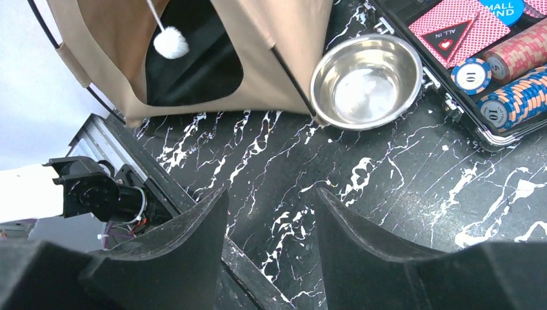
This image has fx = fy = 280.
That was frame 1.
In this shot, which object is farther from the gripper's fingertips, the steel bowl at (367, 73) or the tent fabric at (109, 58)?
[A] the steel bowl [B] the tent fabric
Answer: B
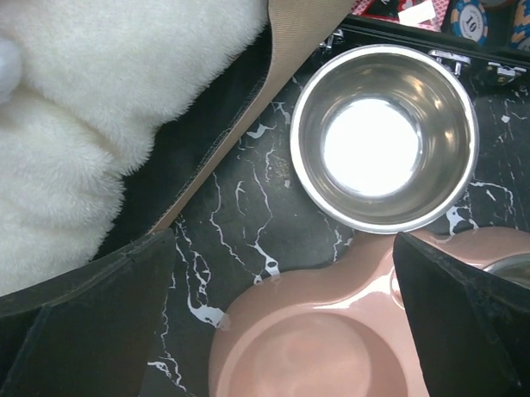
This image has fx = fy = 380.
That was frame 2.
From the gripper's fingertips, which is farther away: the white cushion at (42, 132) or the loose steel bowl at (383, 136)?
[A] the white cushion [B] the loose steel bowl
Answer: B
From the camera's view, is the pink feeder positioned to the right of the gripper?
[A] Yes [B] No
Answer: A
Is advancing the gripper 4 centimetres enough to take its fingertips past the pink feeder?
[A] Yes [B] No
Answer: A
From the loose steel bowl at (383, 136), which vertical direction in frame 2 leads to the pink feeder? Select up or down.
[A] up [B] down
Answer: B
